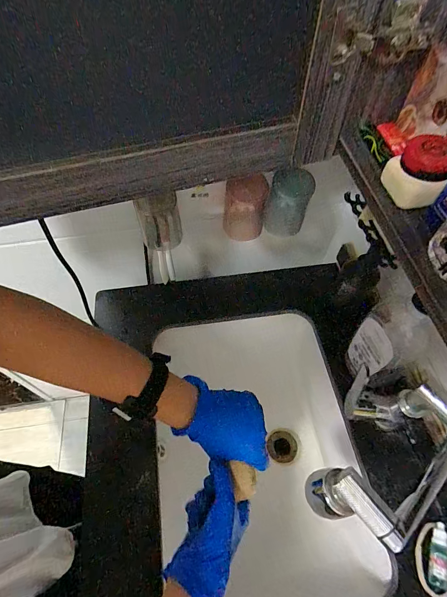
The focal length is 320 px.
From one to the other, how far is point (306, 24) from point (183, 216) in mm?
298

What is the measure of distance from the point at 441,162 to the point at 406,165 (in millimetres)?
28

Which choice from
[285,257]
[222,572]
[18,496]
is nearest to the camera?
[222,572]

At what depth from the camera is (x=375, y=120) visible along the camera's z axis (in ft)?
1.308

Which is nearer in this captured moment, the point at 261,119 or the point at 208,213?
the point at 261,119

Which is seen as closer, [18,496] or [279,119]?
[279,119]

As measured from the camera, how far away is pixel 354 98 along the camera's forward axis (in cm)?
37.4

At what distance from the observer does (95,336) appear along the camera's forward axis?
1.084 feet

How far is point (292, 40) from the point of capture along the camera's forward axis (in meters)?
0.301

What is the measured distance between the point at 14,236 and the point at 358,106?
584 mm

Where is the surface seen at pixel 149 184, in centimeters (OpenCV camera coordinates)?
(-8.7, -13.1, 38.3)

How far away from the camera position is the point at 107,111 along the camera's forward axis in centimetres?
24.9

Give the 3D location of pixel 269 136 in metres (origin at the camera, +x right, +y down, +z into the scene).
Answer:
(0.051, -0.181, 0.379)

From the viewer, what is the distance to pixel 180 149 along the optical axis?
35.5 cm

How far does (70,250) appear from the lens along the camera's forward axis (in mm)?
653

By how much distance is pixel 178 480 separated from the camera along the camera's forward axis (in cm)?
60.8

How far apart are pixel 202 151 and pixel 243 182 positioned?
81mm

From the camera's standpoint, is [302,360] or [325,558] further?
[302,360]

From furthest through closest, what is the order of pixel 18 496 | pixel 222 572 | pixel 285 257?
pixel 285 257, pixel 18 496, pixel 222 572

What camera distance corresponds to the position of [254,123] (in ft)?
1.183

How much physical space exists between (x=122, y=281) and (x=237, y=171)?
1.435 ft

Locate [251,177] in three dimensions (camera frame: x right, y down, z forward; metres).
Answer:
(0.035, -0.153, 0.426)

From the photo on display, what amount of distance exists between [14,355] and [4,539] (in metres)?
0.238
